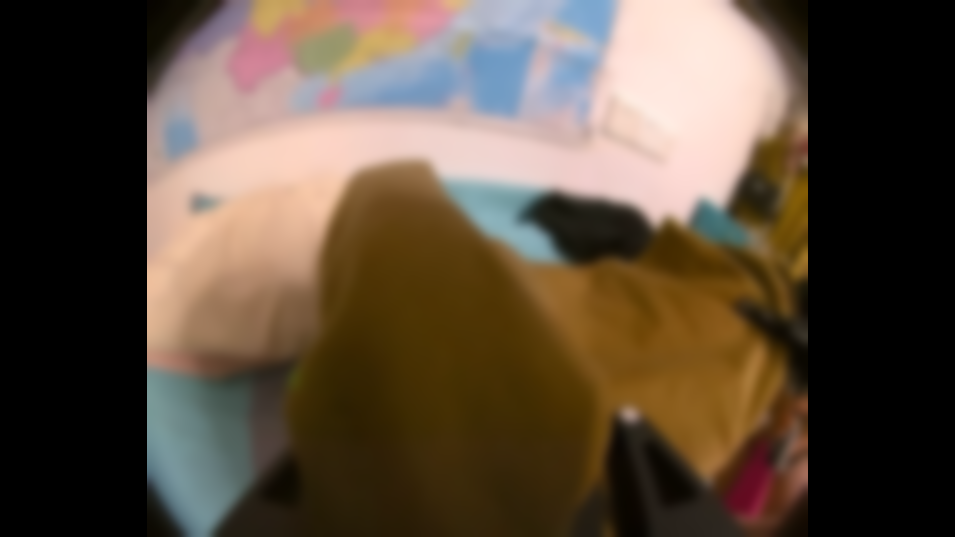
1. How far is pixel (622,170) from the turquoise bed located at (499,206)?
The estimated distance from the turquoise bed located at (499,206) to pixel (622,170) is 29.3 cm.
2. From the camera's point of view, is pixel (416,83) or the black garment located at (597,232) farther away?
Given the black garment located at (597,232) and pixel (416,83), the farther one from the lens is the black garment located at (597,232).
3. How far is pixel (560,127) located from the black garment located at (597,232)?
The straight-line distance between pixel (560,127) and the black garment located at (597,232) is 18.6 cm.
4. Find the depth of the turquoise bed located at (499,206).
The depth of the turquoise bed located at (499,206) is 40.3 cm.
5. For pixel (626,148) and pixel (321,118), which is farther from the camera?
Of pixel (626,148) and pixel (321,118), the one sitting further away is pixel (626,148).
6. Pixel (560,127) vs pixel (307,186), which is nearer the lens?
Of pixel (560,127) and pixel (307,186), the camera is closer to pixel (307,186).
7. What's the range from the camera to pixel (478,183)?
Along the camera's viewing axis, pixel (478,183) is 38.2 cm out.
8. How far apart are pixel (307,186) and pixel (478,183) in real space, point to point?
The actual distance between pixel (307,186) and pixel (478,183) is close to 25.3 cm.
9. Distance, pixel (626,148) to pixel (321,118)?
From pixel (626,148) to pixel (321,118) it is 53.7 cm.
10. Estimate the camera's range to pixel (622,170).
As far as I can tell, pixel (622,170) is 43.3 cm from the camera.
